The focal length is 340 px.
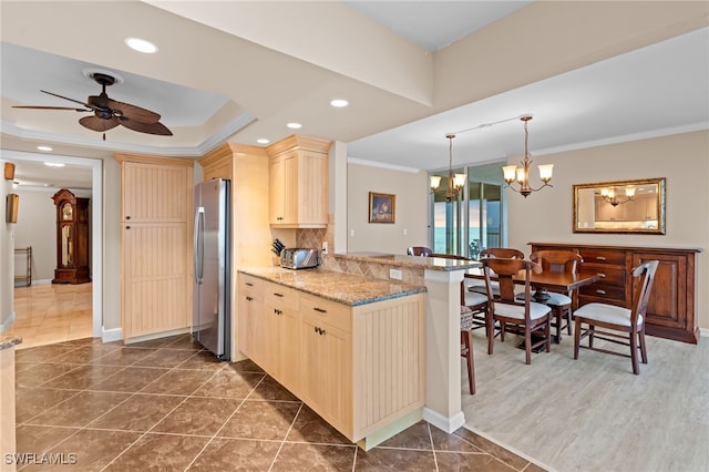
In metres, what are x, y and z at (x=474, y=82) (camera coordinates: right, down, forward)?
(0.75, -0.95, 2.11)

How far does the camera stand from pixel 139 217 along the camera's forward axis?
4.03 m

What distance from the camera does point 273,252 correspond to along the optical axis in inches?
148

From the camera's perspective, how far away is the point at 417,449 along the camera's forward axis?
6.75ft

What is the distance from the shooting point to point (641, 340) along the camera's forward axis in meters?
3.25

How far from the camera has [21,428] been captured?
2.27m

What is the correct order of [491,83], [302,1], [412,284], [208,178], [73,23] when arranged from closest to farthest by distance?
[73,23] → [302,1] → [491,83] → [412,284] → [208,178]

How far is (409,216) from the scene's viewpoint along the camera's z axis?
704 centimetres

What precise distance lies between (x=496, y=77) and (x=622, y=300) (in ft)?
13.0

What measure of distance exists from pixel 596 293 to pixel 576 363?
5.92 feet

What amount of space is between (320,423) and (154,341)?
8.98 ft

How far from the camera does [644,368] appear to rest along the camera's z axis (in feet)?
10.4

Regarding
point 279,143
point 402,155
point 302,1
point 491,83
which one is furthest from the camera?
point 402,155

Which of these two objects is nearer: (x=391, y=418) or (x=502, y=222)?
(x=391, y=418)

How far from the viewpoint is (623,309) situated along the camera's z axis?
340cm

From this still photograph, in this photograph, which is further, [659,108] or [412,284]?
[659,108]

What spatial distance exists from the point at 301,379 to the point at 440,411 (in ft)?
3.17

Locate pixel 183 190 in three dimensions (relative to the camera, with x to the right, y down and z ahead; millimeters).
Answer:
(-2184, -587, 4344)

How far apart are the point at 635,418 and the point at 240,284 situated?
334cm

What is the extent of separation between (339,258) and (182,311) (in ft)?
7.93

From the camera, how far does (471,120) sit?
12.5 feet

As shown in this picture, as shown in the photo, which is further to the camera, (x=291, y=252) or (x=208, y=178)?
(x=208, y=178)

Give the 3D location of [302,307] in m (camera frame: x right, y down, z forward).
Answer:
(-0.36, 0.50, 2.39)
